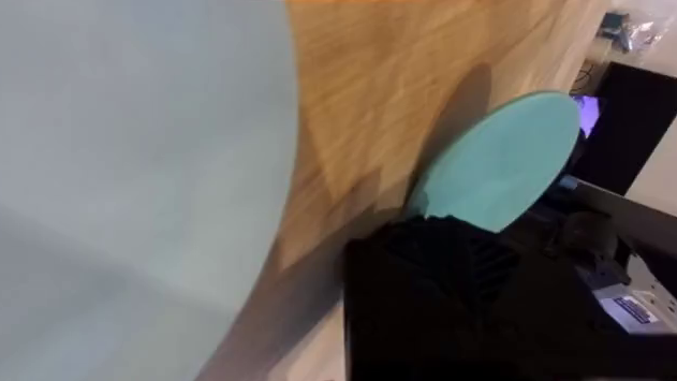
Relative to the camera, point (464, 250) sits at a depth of 16 cm.
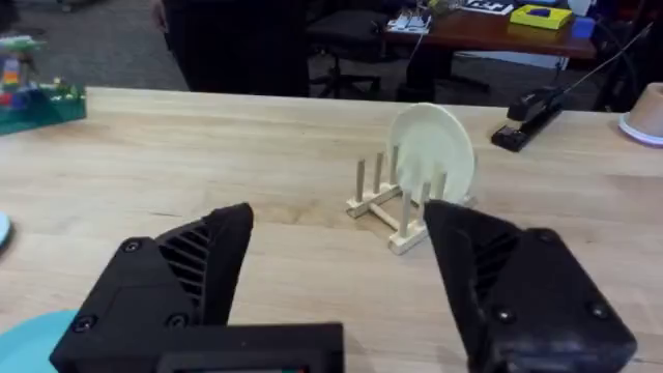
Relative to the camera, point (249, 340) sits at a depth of 9 cm.
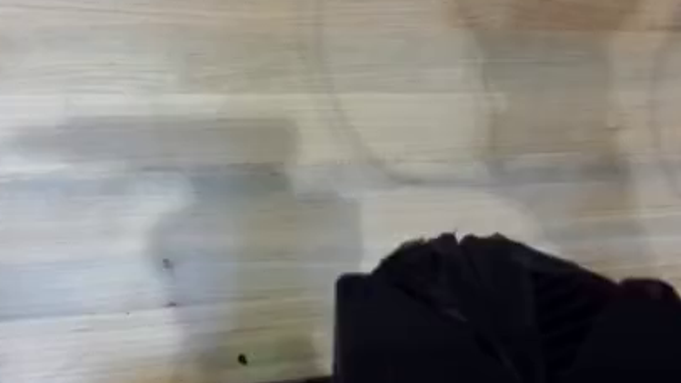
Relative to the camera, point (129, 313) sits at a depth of 39 cm.
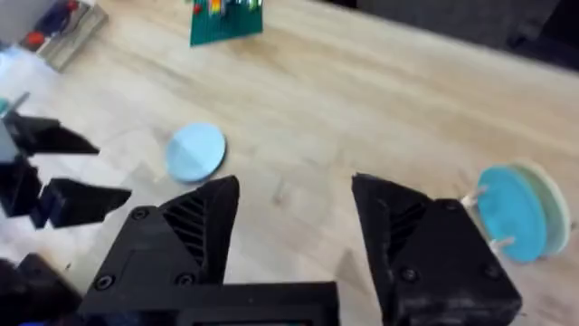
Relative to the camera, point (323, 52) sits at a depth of 63 cm.
